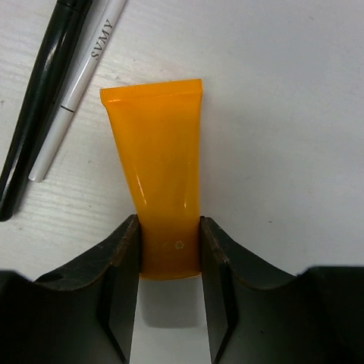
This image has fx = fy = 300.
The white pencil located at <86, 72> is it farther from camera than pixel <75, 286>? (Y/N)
Y
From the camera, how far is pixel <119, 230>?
0.120 meters
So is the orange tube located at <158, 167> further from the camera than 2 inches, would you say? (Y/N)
Y
